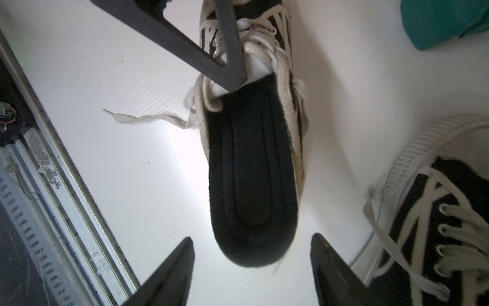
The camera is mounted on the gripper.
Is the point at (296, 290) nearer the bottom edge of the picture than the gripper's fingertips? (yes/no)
Yes.
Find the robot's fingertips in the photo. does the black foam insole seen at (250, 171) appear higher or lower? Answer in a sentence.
In the photo, the black foam insole seen at (250, 171) appears higher than the robot's fingertips.
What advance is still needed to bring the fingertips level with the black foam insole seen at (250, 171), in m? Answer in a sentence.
The approach-axis offset between the TCP and the black foam insole seen at (250, 171) is 0.04 m.
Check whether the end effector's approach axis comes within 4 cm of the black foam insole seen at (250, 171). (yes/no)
Yes.
